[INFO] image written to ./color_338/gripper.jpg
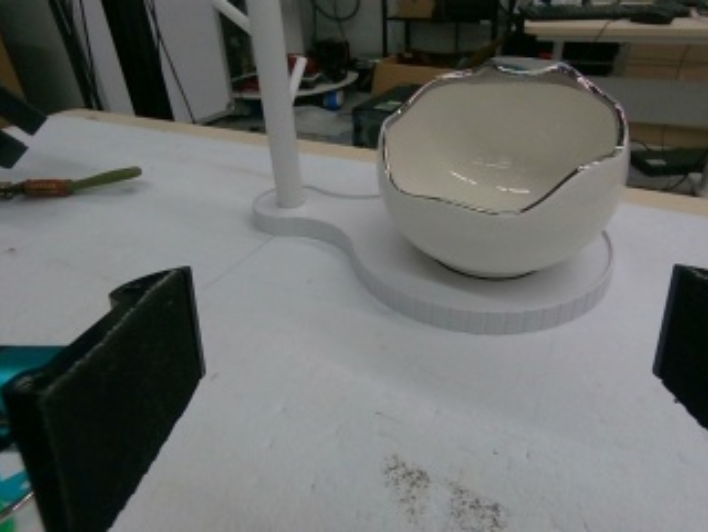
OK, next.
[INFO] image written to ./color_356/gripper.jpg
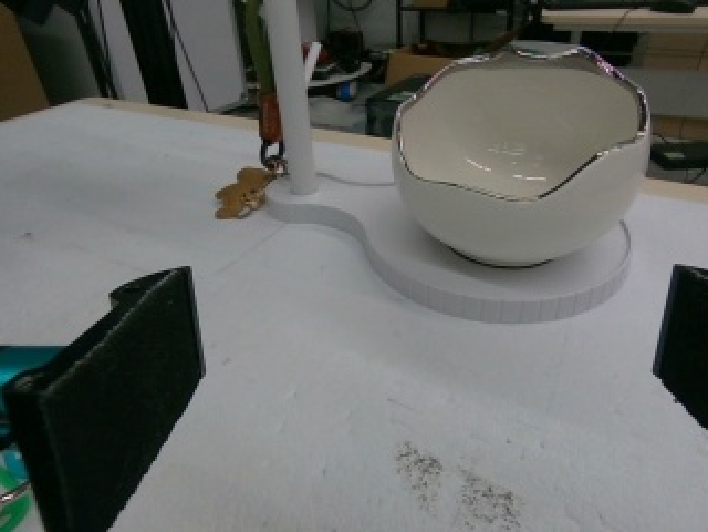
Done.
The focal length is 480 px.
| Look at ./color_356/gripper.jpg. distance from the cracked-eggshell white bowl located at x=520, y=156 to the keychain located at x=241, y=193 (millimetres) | 206 |
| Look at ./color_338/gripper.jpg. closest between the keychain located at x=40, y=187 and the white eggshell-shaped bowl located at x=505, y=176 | white eggshell-shaped bowl |
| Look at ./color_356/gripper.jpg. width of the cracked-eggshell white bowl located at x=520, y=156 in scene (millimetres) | 124 |
